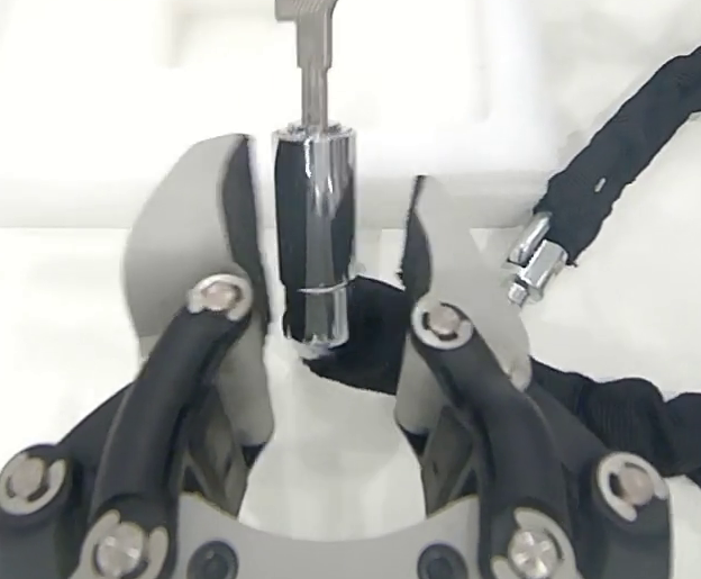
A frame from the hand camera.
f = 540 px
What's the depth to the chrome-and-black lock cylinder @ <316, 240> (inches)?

4.3 in

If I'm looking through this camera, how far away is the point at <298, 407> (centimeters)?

18.1 cm

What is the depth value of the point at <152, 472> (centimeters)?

7.0 cm

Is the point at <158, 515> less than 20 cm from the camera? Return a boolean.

True

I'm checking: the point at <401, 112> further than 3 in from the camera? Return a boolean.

True

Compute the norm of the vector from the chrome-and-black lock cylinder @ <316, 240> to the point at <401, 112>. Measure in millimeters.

68 mm

